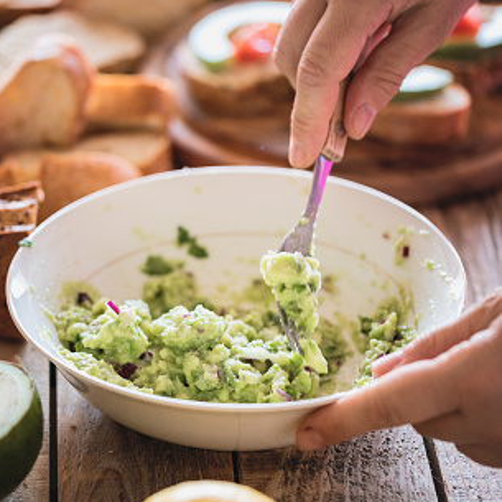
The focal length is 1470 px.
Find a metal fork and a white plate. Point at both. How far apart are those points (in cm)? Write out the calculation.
Metal fork: pixel (313, 203), depth ≈ 67.2 cm
White plate: pixel (231, 264), depth ≈ 72.1 cm
Offset across the image ≈ 4.7 cm
Depth offset = 72.1 − 67.2 = 4.9 cm
Distance = √(offset across the image² + depth offset²) = √(4.7² + 4.9²) = 6.8 cm
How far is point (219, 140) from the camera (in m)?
0.887
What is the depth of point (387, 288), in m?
0.690
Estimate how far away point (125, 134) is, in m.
0.873
